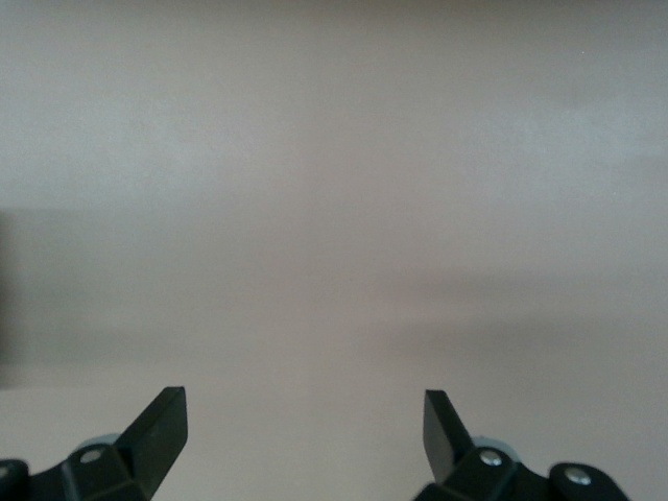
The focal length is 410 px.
distance from camera to the point at <158, 34>? Answer in centimeters.
Answer:
51.3
Give the depth of the point at <288, 481> relative to the camera. Answer in centimeters.
Answer:
58.7
From where this photo was taken, how far away is the point at <407, 231>? Answer in centimeters.
Answer:
55.2
Tell me the distance from the viewpoint to the point at <69, 41>. Answer in centimeters.
Answer:
51.1
Let me know the depth of the point at <1, 276>. Answer in centimeters.
Answer:
53.9
How far back from the lens is the point at <589, 17>? Answer in centimeters.
Answer:
52.6
Determine the distance from the point at <589, 17> to the point at <68, 395>. Answer in centimeters.
Answer:
87.3
